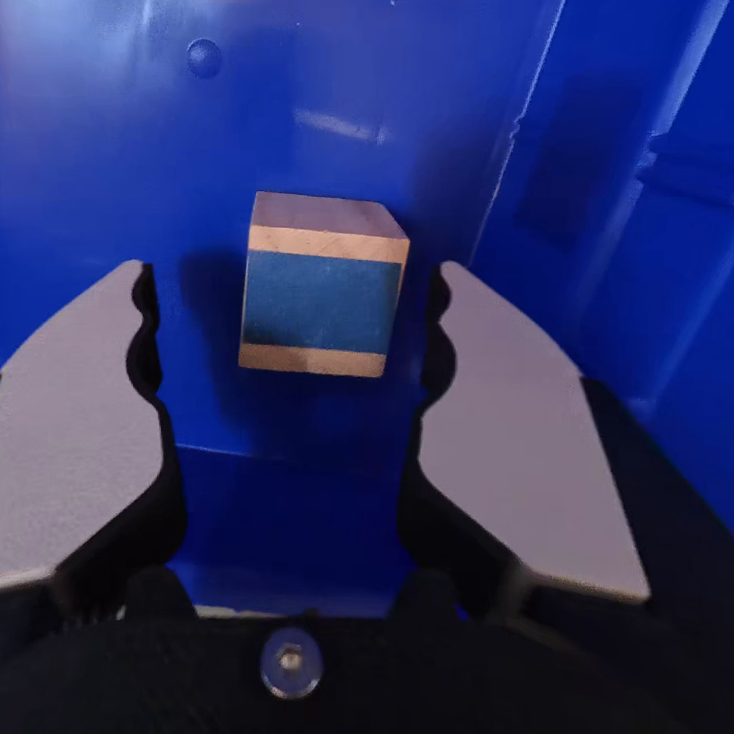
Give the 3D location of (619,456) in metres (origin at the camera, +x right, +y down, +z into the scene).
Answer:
(0.035, 0.011, 0.084)

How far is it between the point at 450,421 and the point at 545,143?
9.5 centimetres

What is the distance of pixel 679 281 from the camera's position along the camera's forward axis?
0.349 ft

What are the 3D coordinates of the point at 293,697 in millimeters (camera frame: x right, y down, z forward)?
(-7, 29, 52)

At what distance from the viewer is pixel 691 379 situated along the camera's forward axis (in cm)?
10.4

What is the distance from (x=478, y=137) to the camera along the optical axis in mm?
152

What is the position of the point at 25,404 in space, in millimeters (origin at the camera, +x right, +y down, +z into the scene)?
(-54, 6, 78)

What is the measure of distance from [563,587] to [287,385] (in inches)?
5.06

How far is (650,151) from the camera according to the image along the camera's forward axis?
11.2 cm

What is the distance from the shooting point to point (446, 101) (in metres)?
0.146

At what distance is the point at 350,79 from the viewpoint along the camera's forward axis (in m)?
0.138

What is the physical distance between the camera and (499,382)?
0.308ft

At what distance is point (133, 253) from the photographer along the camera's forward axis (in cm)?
15.2

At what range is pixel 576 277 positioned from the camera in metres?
0.130
